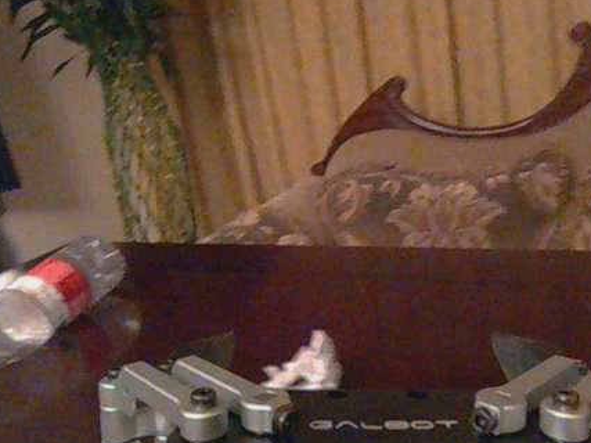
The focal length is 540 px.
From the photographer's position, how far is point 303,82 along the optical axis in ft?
8.076

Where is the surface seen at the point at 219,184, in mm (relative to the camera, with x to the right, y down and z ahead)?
(-396, -194, 2895)

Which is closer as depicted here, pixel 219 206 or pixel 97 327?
pixel 97 327

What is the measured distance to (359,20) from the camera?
222.6 cm

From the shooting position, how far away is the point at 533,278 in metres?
0.431

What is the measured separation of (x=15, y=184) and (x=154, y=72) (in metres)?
0.733

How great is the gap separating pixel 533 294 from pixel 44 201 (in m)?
2.698

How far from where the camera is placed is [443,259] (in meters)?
0.501

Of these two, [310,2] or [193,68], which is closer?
[310,2]

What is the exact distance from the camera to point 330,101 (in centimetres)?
243.6

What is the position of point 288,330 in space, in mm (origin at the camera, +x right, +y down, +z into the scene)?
(-5, 88, 443)

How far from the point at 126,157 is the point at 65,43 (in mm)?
1002

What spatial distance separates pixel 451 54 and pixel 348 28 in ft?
1.505

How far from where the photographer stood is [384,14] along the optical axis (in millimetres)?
2164

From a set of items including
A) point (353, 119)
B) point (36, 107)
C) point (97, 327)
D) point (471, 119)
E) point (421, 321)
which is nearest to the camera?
point (421, 321)

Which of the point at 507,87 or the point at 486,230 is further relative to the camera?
the point at 507,87

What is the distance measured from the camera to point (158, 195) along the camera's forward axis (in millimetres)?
2270

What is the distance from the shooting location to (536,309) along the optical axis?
0.388m

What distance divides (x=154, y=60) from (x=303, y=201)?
988 millimetres

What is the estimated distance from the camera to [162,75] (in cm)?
232.4

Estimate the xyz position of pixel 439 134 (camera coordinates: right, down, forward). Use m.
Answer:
(0.455, -0.273, 1.675)

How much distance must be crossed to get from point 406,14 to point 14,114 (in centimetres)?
182.7

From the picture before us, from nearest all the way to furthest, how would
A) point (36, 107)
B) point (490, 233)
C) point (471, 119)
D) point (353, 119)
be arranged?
point (490, 233), point (353, 119), point (471, 119), point (36, 107)
